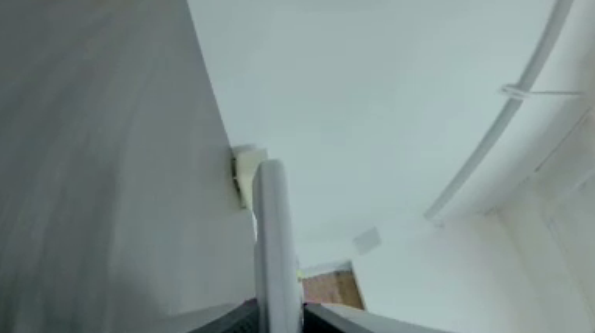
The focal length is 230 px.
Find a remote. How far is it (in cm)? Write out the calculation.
Position in the image: (274, 263)
Endpoints: (256, 296), (301, 293)
Span in pixels = √((301 − 256)² + (296 − 293)²) = 45 px
Actual span ≈ 2.1 cm
Distance = focal length × actual span ÷ span in pixels = 230 × 2.1 ÷ 45 = 10.7 cm
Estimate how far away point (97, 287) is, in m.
0.126
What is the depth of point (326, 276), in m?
2.002
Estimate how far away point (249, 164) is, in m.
0.809
